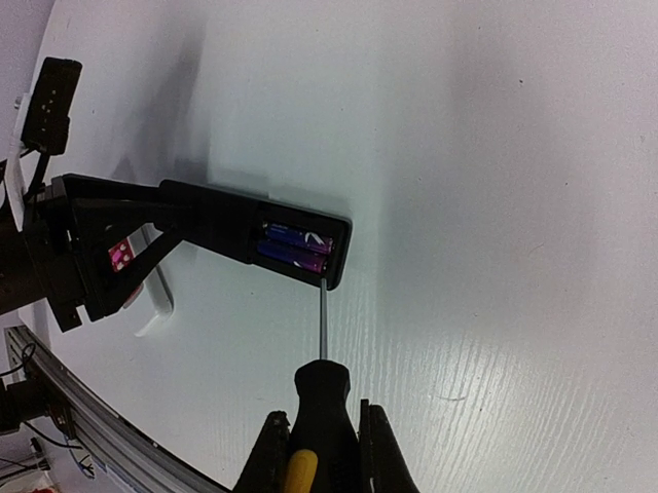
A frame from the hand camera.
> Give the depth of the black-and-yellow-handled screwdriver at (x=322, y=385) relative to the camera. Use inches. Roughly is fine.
I'd say 4 inches.
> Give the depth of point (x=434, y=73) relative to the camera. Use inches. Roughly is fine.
I'd say 6 inches.
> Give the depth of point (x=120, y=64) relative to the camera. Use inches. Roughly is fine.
I'd say 11 inches.
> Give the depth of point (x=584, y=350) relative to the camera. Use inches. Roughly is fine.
I'd say 5 inches.
